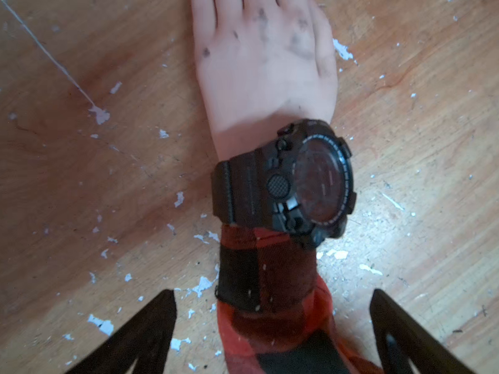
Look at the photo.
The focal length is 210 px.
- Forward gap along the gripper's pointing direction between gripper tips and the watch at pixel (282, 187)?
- Around 0.9 cm.
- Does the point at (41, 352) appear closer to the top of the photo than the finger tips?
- No.
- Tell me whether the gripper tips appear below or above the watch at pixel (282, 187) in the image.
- Below.
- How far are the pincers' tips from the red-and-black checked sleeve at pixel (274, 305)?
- Around 0.7 cm.
